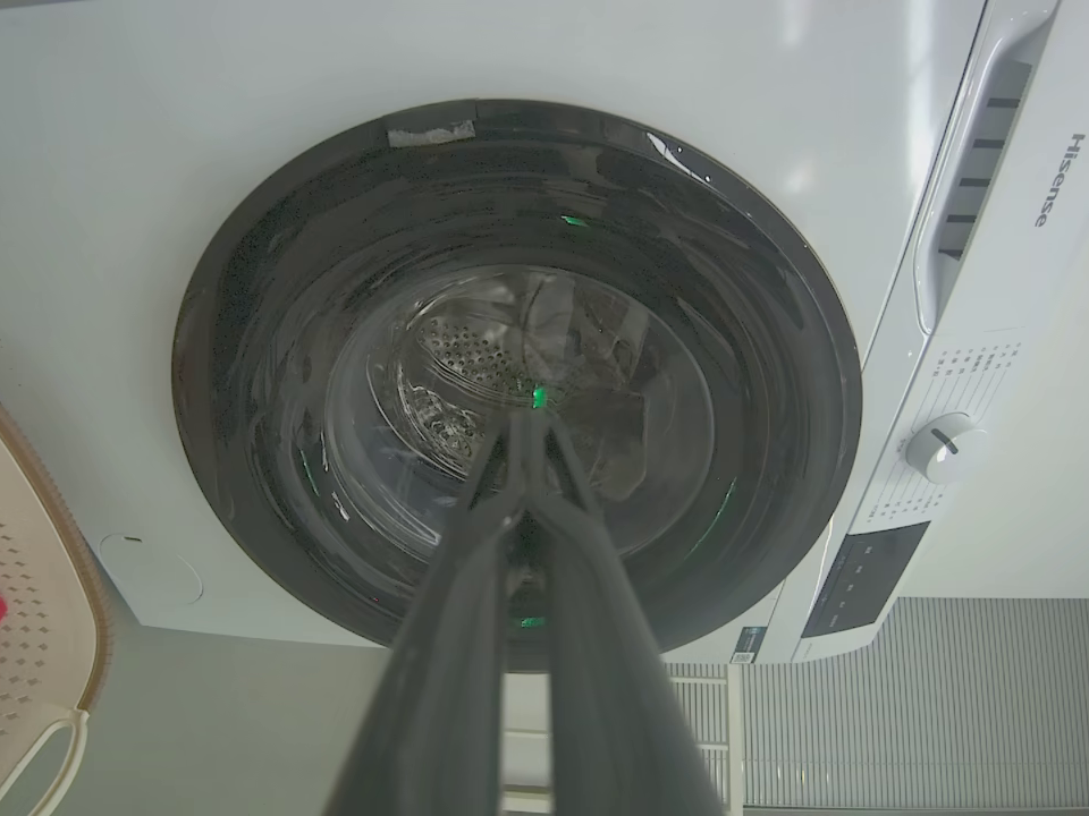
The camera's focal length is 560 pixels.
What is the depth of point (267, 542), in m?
0.466
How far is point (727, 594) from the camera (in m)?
0.474
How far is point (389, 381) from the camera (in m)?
0.459
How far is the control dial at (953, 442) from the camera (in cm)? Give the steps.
Real size ≈ 5.6 cm
Edge pixels: (923, 473), (972, 424)
Size in the image = √((972 - 923)² + (473 - 424)²) = 69 px
Distance = focal length · real size / size in the image = 560 · 5.6 / 69 = 45.4 cm
